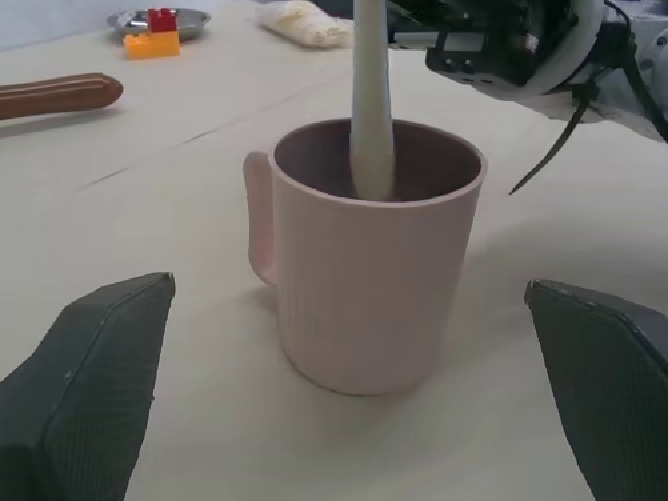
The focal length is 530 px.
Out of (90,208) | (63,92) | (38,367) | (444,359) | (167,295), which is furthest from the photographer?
(63,92)

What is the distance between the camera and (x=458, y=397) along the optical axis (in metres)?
0.221

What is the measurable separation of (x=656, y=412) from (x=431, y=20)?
19.2 cm

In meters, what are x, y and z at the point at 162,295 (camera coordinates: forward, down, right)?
(0.093, 0.008, -0.031)

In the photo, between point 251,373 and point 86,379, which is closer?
point 86,379

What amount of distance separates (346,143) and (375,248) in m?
0.069

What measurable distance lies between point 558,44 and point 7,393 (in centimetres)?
24.2

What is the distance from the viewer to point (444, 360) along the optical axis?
238mm

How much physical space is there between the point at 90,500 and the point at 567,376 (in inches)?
2.94

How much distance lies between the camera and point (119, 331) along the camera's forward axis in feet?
0.242

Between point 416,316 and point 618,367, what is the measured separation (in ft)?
0.408

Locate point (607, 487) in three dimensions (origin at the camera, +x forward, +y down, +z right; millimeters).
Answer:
(75, 34, 39)

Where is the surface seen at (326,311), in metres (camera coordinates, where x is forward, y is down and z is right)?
(0.196, 0.023, -0.003)

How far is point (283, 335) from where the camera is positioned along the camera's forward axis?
22.8 cm

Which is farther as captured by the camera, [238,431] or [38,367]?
[238,431]

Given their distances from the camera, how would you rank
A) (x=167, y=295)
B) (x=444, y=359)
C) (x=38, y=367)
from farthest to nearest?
(x=444, y=359) → (x=167, y=295) → (x=38, y=367)

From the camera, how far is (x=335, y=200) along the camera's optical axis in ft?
0.554

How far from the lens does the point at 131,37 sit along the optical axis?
0.642 meters

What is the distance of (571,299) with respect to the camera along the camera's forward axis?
89mm

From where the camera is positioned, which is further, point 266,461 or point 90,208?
point 90,208

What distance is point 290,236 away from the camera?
190 millimetres

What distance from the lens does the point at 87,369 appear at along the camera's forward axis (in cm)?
6.4

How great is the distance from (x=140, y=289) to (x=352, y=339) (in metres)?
0.124
